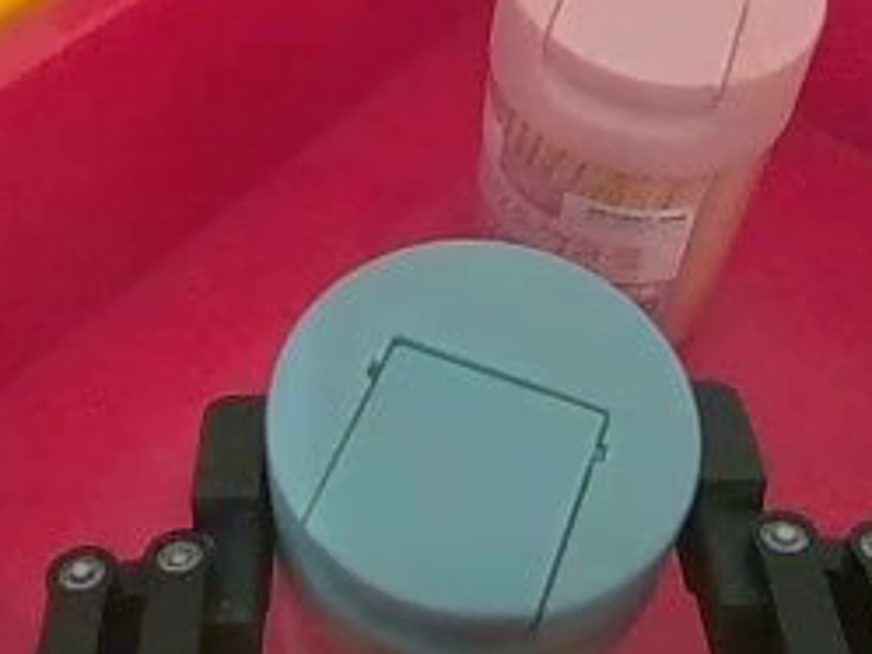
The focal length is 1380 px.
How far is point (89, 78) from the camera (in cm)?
21.7
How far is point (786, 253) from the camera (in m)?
0.275
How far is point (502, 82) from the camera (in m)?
0.215
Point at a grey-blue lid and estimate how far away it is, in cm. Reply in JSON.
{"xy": [481, 431], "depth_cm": 15.1}
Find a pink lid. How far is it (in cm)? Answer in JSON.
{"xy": [656, 47], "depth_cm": 20.0}
